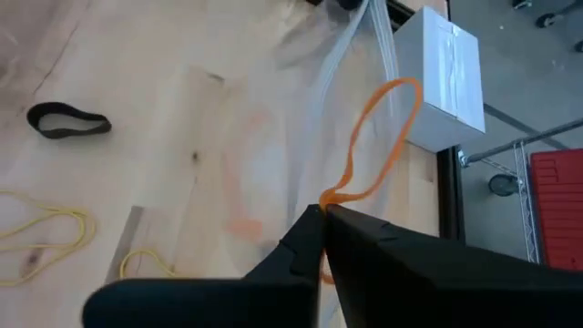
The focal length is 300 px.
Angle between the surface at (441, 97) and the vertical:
89°
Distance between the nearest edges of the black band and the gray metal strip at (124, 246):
6.8 cm
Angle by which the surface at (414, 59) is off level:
90°
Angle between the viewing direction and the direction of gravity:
30°
